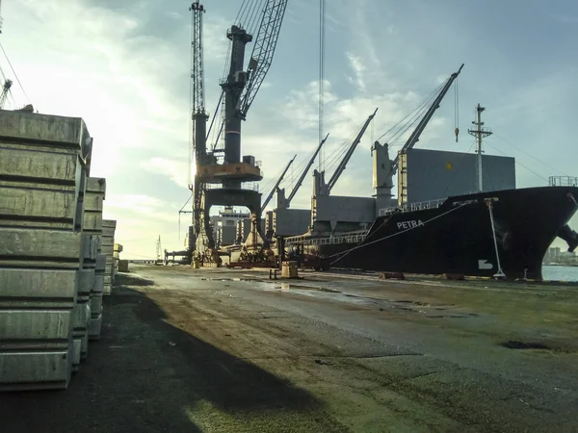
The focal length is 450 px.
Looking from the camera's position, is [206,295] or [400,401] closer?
[400,401]

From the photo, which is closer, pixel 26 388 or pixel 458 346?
pixel 26 388

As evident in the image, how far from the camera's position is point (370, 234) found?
106 feet

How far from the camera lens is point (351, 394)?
435 cm

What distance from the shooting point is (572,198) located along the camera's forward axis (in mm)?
23203

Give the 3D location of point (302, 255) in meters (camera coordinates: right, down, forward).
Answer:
(1.23, 3.69, 42.78)

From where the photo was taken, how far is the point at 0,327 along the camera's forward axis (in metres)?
3.94

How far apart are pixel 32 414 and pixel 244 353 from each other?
2.84m

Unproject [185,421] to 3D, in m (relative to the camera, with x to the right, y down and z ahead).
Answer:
(-0.82, 1.63, 3.59)

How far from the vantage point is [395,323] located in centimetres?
916

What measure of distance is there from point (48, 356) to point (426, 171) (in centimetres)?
3257

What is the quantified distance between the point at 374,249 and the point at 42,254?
29.1 metres

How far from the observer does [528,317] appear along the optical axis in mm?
10414

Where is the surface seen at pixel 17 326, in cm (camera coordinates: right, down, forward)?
(-239, 97, 399)

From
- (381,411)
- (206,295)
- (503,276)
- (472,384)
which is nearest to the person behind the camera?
(381,411)

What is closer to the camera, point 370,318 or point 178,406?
point 178,406

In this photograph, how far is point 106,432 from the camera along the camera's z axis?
3.35 meters

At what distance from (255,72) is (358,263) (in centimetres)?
3807

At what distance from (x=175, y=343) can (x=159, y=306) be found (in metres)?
5.46

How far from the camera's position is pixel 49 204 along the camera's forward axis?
161 inches

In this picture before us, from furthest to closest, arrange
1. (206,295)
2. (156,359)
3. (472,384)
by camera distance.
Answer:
(206,295) → (156,359) → (472,384)

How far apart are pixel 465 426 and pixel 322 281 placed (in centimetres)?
2066

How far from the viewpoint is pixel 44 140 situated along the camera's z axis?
4125mm
